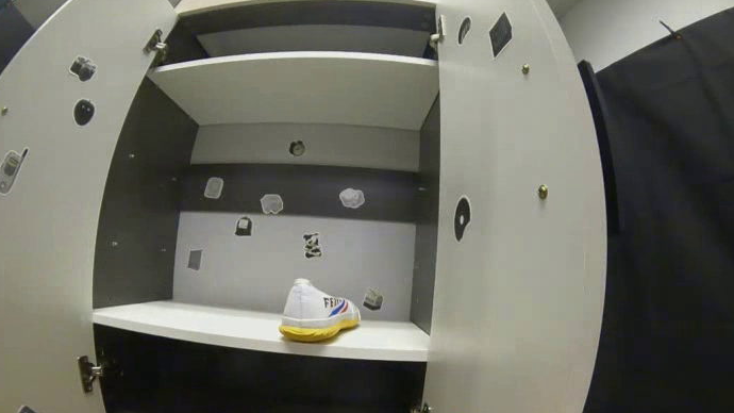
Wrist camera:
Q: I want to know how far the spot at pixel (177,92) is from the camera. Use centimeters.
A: About 52.7cm.
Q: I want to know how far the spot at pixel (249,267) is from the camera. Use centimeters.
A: About 64.2cm.
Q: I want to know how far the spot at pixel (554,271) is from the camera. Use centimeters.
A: About 15.1cm.
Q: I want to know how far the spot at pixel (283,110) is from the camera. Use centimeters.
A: About 63.5cm.
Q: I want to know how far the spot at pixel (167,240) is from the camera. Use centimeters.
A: About 59.3cm.
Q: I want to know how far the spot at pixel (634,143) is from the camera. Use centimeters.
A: About 75.1cm.
